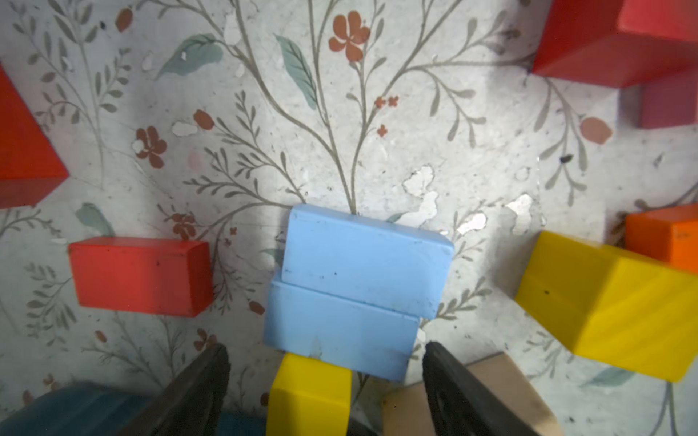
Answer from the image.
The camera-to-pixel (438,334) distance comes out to eleven centimetres.
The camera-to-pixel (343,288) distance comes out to nine centimetres.
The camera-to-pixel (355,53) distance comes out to nine centimetres.
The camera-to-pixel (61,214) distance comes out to twelve centimetres.
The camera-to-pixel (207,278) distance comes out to eleven centimetres.
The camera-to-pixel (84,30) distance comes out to ten centimetres.
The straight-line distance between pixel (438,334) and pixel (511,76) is ten centimetres.
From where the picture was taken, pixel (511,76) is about eight centimetres away.
